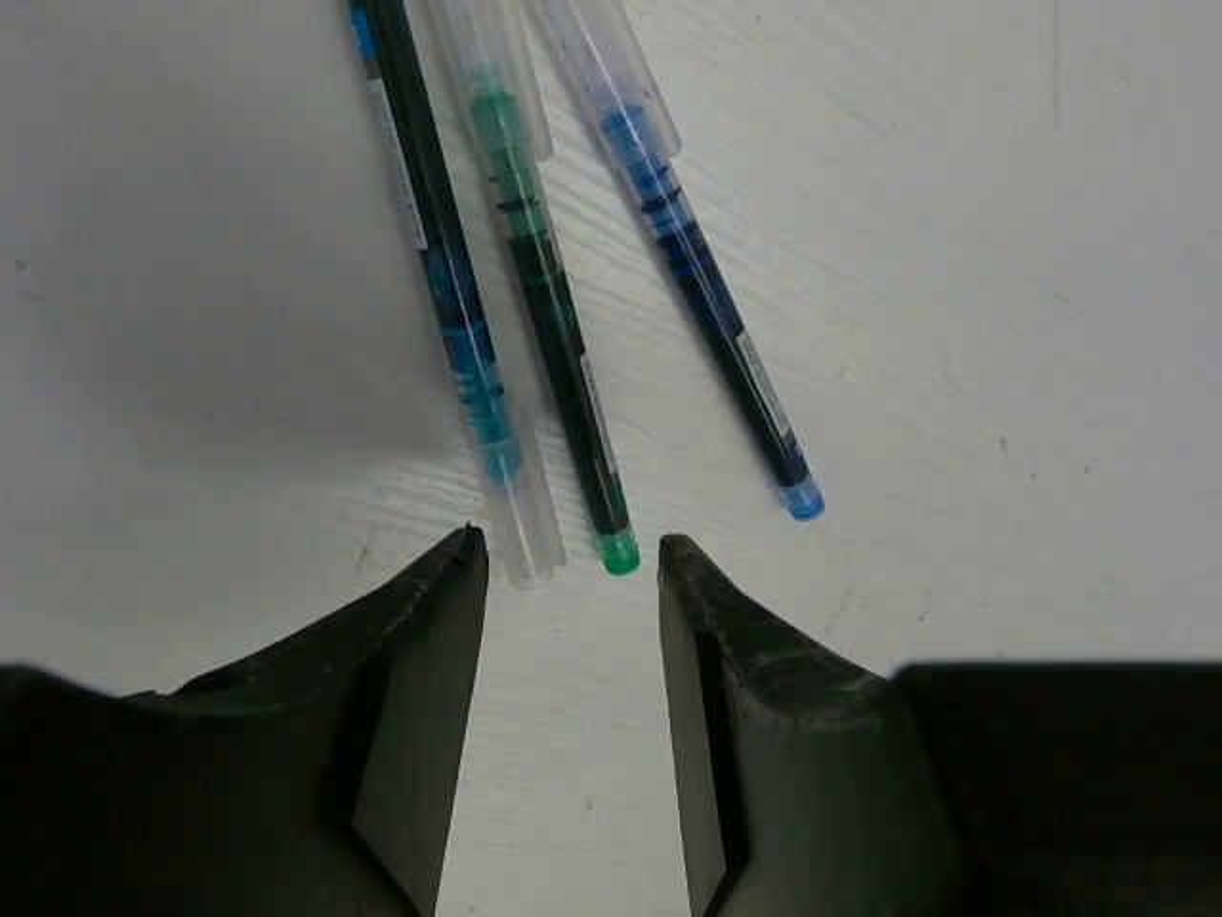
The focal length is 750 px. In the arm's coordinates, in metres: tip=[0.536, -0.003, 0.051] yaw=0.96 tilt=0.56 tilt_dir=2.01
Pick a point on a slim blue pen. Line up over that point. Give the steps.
Slim blue pen: pixel (592, 37)
Spot straight below the gripper: (537, 490)
Error right in the picture ~ 0.014 m
Error up in the picture ~ 0.094 m
Picture right, in the arm's axes = (cos(yaw), sin(yaw)) = (cos(0.96), sin(0.96)) = (0.574, 0.819)
Picture up, in the arm's axes = (-sin(yaw), cos(yaw)) = (-0.819, 0.574)
Move = error right * picture right + error up * picture up = 0.014 * (0.574, 0.819) + 0.094 * (-0.819, 0.574) = (-0.069, 0.065) m
New position = tip + move = (0.536, -0.003) + (-0.069, 0.065) = (0.467, 0.062) m
Distance to move = sqrt((-0.069)**2 + 0.065**2) = 0.095 m
Lined up already (within 0.02 m)? 0.095 >= 0.02, so no
